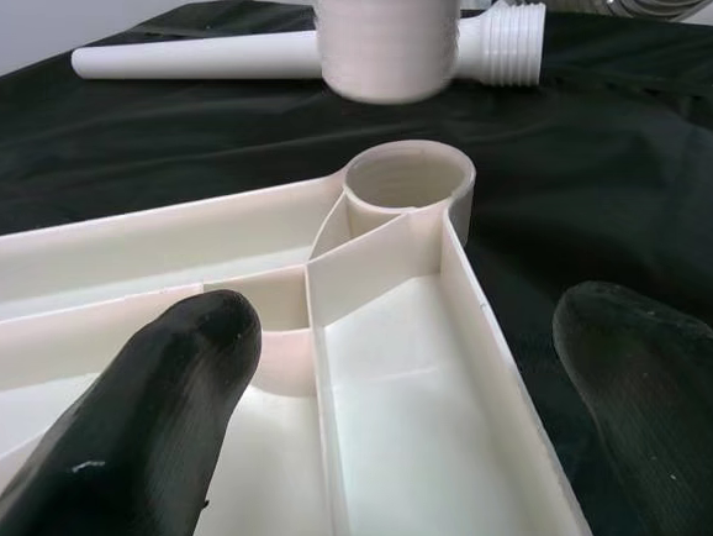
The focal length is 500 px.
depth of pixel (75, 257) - 230 mm
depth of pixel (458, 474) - 152 mm
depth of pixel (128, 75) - 451 mm
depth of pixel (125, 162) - 340 mm
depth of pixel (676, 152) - 275 mm
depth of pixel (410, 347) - 189 mm
